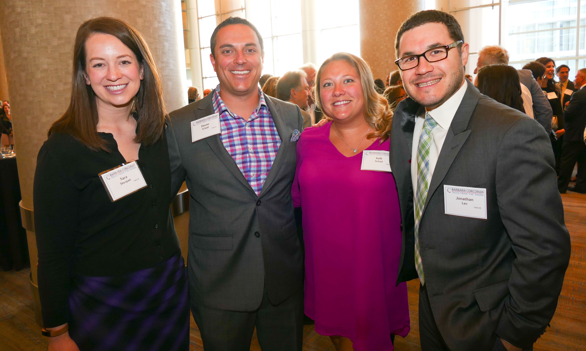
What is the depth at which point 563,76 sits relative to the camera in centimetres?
664

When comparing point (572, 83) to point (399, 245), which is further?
point (572, 83)

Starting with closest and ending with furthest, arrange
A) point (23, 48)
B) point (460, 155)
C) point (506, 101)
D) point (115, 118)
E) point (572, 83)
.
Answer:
1. point (460, 155)
2. point (115, 118)
3. point (23, 48)
4. point (506, 101)
5. point (572, 83)

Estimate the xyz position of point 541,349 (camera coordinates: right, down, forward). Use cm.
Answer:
(168, 117, 240)

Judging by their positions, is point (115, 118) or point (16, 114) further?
point (16, 114)

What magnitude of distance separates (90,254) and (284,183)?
88 centimetres

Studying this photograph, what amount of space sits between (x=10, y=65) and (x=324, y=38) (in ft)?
37.2

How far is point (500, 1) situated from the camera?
9266mm

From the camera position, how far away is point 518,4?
411 inches

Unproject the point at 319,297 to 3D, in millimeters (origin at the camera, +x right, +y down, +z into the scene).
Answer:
(143, 649, 1899)

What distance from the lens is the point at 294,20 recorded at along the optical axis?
13.1 m

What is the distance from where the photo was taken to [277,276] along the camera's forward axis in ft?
5.60

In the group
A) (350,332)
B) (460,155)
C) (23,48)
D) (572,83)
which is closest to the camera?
(460,155)

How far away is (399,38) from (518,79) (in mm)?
2357

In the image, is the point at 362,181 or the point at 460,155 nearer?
the point at 460,155

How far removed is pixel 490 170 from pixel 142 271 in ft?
4.46

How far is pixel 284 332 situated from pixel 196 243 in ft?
2.05

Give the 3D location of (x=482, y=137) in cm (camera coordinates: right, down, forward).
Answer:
(64, -13, 121)

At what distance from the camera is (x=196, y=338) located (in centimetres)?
273

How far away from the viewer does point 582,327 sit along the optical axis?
103 inches

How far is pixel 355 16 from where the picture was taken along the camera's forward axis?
11961mm

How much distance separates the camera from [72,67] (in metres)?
1.80

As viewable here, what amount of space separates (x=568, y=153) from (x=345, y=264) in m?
5.96
